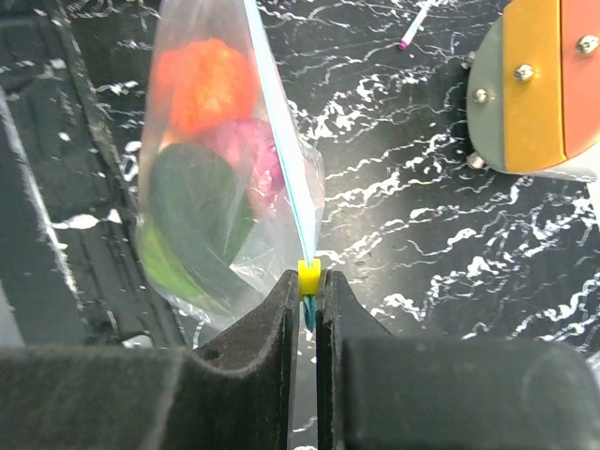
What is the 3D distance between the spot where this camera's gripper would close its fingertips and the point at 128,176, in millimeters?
362

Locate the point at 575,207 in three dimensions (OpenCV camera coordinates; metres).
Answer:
(0.473, -0.030, 0.657)

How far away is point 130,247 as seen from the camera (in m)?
0.449

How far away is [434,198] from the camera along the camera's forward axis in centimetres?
56.8

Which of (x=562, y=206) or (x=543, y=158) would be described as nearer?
(x=543, y=158)

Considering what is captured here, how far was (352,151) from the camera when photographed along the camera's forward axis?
1.751ft

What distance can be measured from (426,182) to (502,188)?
0.143 metres

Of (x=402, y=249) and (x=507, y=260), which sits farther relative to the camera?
(x=507, y=260)

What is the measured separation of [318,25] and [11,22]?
33.0 centimetres

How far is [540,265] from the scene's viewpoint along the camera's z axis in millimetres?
624

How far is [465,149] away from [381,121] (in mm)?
146

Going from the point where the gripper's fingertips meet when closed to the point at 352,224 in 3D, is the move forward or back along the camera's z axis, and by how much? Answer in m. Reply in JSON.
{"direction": "forward", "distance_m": 0.377}

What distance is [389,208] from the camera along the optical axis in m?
0.545

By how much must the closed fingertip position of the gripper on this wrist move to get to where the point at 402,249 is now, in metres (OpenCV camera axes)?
(0.137, 0.015, 0.398)

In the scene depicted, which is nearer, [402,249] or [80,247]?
[80,247]

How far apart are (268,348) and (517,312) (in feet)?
2.101

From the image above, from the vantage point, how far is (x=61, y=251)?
0.427 m

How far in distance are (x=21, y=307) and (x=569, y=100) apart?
0.600 metres

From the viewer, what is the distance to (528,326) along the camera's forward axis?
60.7cm

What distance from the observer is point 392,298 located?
1.765 feet

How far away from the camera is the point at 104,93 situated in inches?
17.65

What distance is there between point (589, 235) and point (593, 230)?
0.016 meters

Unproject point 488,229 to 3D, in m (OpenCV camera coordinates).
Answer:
(0.288, 0.006, 0.596)

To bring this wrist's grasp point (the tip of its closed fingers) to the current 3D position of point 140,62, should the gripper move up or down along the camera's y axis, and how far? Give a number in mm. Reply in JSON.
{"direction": "up", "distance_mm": 197}

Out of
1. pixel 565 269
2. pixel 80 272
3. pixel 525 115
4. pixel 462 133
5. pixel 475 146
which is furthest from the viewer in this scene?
pixel 565 269

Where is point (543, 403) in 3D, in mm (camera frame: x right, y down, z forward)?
(18, 13, 29)

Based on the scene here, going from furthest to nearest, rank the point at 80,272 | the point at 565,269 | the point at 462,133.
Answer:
the point at 565,269 → the point at 462,133 → the point at 80,272
